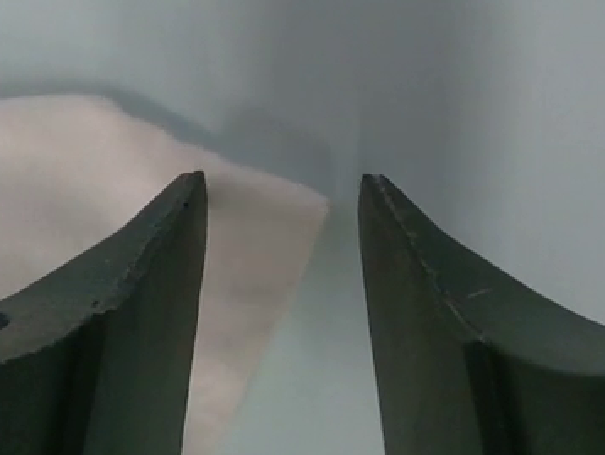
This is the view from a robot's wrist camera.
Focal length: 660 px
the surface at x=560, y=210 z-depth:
133 mm.
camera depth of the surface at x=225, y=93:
144 mm.
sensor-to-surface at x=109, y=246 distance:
101 mm.
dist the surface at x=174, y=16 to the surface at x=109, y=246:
65 mm.
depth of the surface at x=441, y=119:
134 mm.
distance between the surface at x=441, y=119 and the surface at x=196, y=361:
77 mm.
